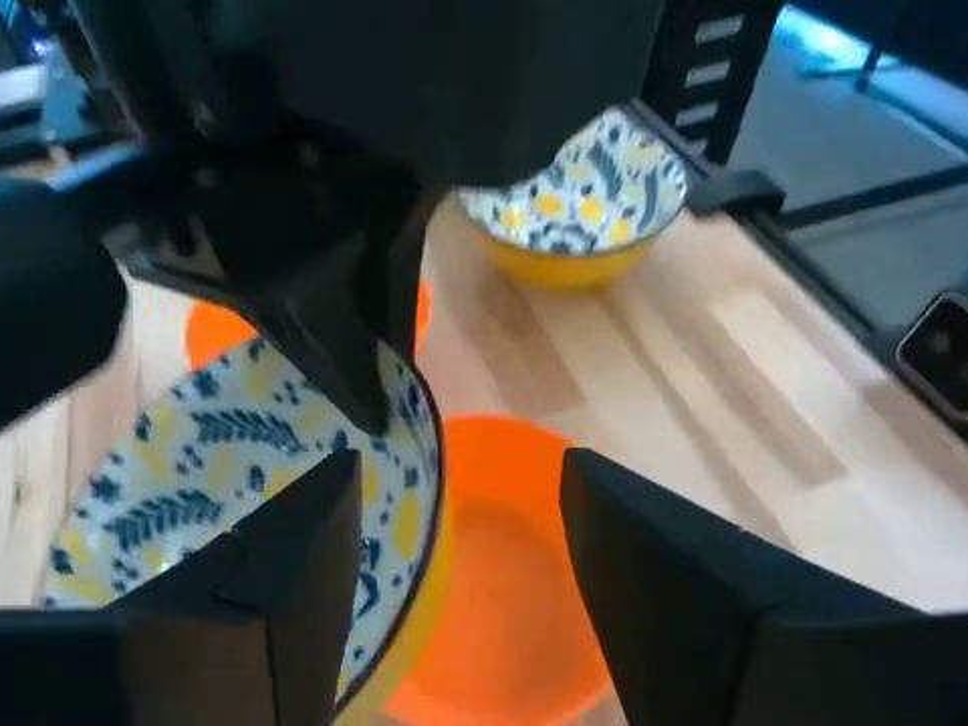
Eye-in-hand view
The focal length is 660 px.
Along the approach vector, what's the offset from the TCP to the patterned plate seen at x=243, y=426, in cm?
9.5 cm.
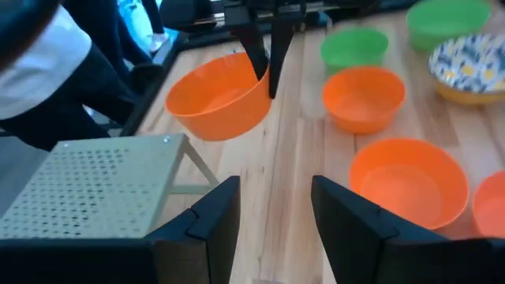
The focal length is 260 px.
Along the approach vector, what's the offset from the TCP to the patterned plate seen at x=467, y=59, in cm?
31.4 cm.
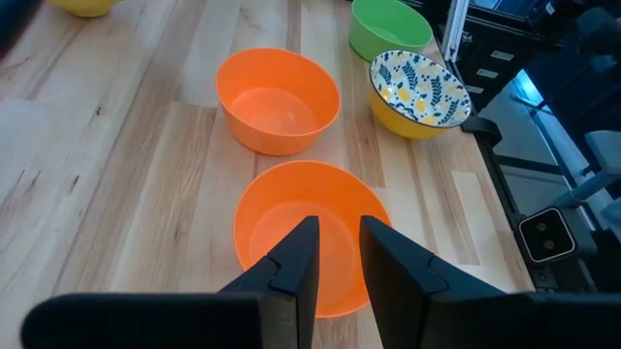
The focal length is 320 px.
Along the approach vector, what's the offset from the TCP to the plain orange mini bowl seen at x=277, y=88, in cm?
26.7 cm.
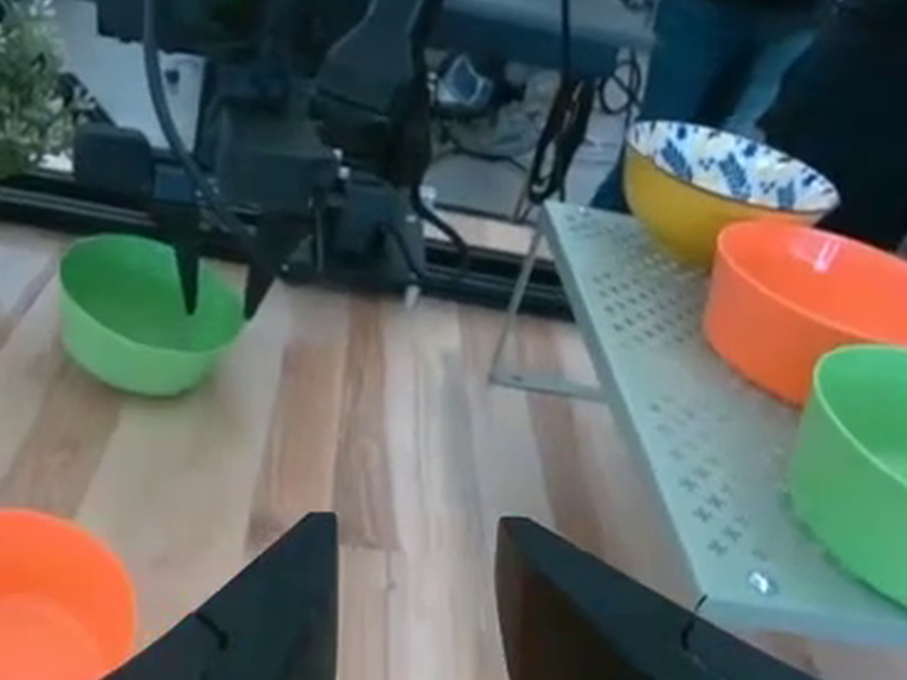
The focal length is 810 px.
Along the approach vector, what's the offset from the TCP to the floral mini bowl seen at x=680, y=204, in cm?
33.5 cm.
